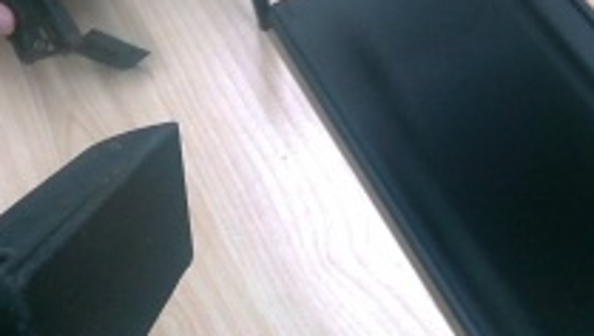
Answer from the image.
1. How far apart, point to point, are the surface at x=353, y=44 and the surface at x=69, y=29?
19.1 centimeters
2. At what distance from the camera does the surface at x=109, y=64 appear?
45.6 centimeters
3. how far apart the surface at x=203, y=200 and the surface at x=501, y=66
22.6 centimeters
